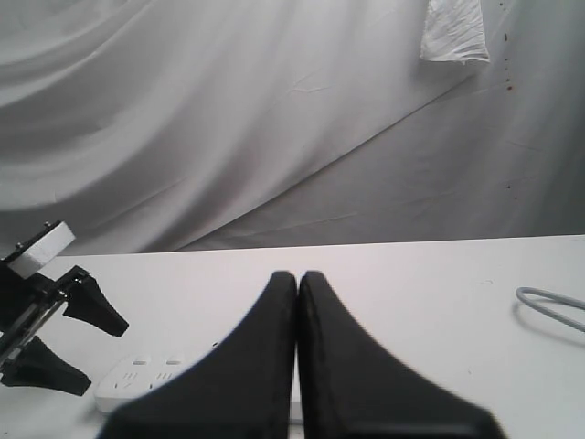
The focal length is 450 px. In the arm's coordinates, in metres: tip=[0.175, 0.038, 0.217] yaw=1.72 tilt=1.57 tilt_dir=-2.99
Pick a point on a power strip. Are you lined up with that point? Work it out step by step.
Power strip: pixel (138, 377)
Where the gripper would land if it went straight down: below the picture
Offset right in the picture ~ -0.209 m
Offset up in the picture ~ 0.280 m
Picture right, in the arm's axes = (cos(yaw), sin(yaw)) = (cos(1.72), sin(1.72)) = (-0.149, 0.989)
Picture up, in the arm's axes = (-sin(yaw), cos(yaw)) = (-0.989, -0.149)
Move = offset right * picture right + offset up * picture up = -0.209 * (-0.149, 0.989) + 0.280 * (-0.989, -0.149) = (-0.246, -0.248) m
Goal = tip + move = (0.175, 0.038) + (-0.246, -0.248) = (-0.071, -0.210) m
Length of the move = sqrt((-0.246)**2 + (-0.248)**2) = 0.349 m
Lined up (within 0.02 m)? 0.349 >= 0.02, so no
